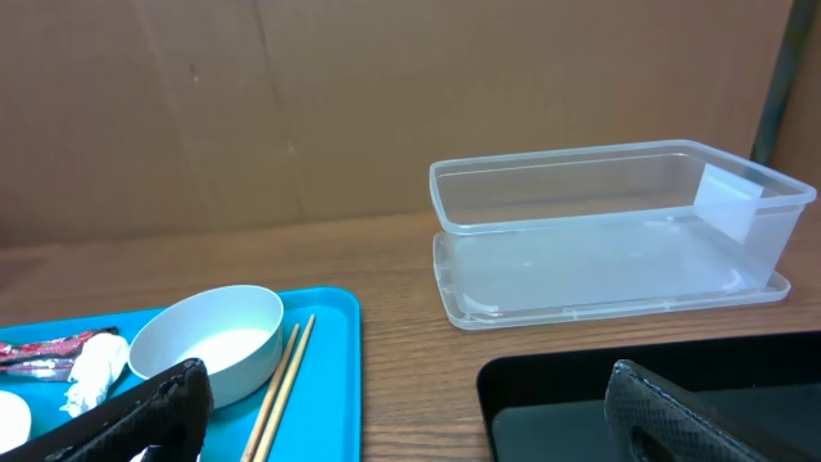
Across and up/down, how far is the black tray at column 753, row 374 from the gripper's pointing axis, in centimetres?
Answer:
24.8 cm to the right, then 14.6 cm down.
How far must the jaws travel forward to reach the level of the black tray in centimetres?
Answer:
Roughly 15.6 cm.
